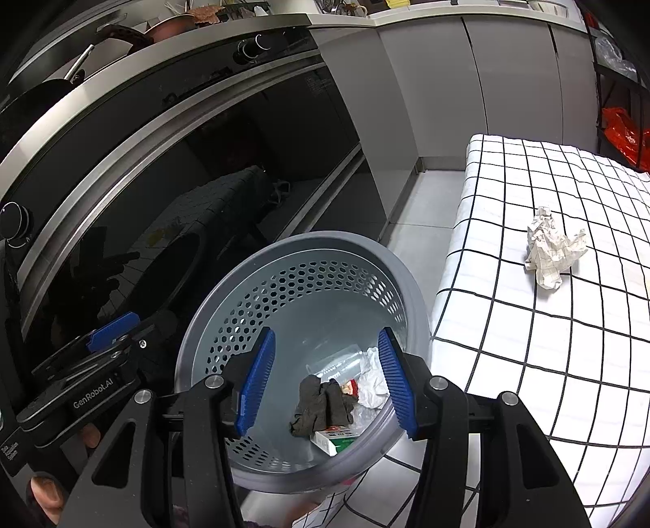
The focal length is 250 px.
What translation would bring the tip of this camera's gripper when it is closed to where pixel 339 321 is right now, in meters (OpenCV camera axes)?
(0.018, 0.030, 0.241)

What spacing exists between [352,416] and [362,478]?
234 millimetres

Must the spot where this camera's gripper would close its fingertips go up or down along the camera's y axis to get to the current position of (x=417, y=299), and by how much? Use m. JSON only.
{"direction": "up", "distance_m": 0.020}

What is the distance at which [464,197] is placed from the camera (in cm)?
26.1

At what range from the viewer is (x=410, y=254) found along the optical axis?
81.0cm

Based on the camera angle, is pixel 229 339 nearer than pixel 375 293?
No

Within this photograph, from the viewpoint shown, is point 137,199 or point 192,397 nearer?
point 192,397

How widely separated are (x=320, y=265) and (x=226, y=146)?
23.9 centimetres

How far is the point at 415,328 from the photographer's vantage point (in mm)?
161

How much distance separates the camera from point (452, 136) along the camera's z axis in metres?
0.862

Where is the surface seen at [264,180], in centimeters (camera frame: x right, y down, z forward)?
(-10.8, -16.8, 40.0)

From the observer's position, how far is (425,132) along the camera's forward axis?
36.19 inches

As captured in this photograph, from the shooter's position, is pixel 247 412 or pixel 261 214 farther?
pixel 261 214

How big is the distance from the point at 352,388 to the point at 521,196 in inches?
14.70

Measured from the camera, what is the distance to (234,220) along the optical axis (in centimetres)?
37.1

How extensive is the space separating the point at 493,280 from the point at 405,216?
814 mm

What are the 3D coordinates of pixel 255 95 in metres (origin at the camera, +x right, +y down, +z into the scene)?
(-0.125, -0.316, 0.337)

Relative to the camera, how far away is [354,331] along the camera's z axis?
387mm

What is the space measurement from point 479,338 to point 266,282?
25.9 centimetres

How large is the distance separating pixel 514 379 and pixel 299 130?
0.515 meters

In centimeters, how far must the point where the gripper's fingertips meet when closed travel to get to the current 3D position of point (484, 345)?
11.8

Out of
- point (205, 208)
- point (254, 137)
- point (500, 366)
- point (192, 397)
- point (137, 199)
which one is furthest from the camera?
point (254, 137)

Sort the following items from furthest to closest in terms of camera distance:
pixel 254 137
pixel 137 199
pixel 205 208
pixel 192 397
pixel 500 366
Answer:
pixel 254 137
pixel 205 208
pixel 137 199
pixel 500 366
pixel 192 397

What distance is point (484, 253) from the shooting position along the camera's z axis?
0.200 metres

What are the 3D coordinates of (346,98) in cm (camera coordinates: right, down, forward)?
(5.3, -47.6, 53.8)

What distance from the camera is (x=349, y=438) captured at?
274 millimetres

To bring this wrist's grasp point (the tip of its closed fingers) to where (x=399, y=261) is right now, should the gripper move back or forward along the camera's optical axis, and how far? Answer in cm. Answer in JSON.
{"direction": "forward", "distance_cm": 7.7}
